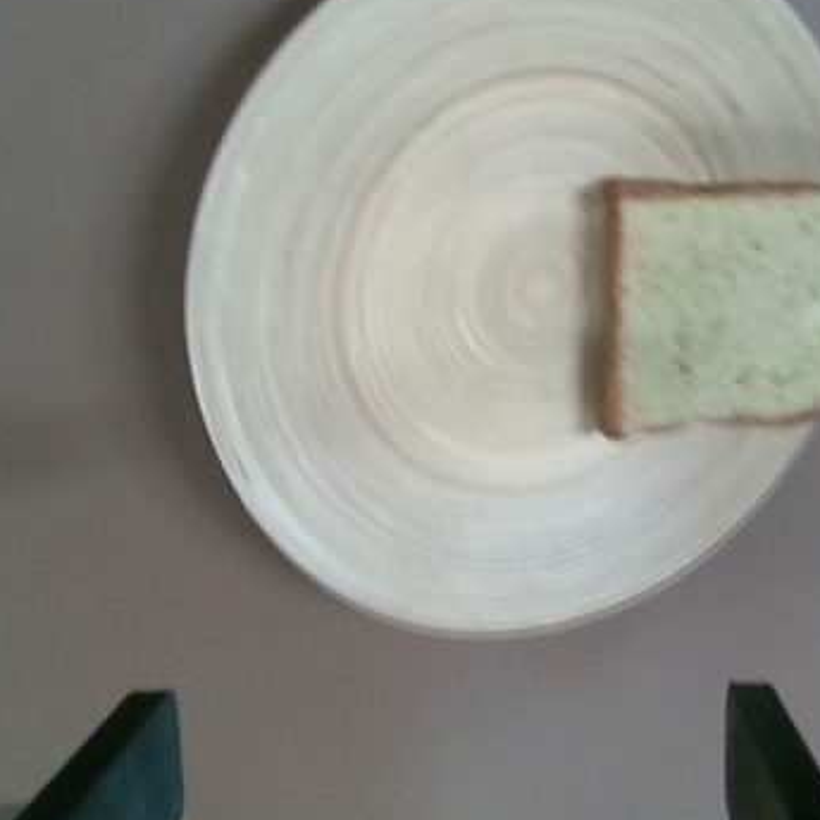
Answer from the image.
### Compared with the plate at (394, 320), is the bread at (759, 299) further right or left in the photo? Return JSON.
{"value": "right"}

### In which vertical direction, as seen in the image, should the gripper move to get closer to the plate at (394, 320)? Return JSON.
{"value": "up"}

